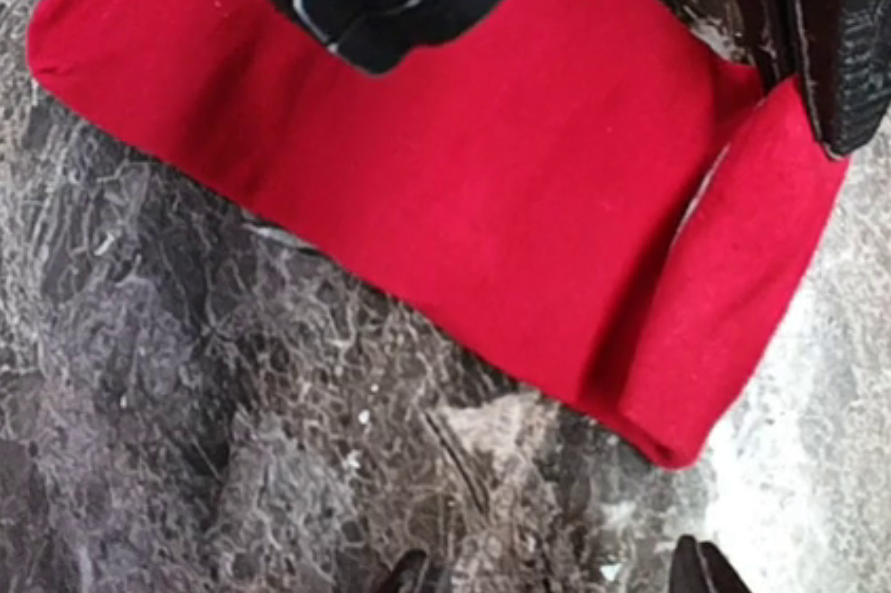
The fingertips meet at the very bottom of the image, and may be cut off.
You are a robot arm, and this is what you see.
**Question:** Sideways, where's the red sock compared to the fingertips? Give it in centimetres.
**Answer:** 1 cm to the left

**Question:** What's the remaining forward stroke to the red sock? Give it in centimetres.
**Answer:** 7 cm

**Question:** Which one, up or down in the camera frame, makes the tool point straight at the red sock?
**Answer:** Up

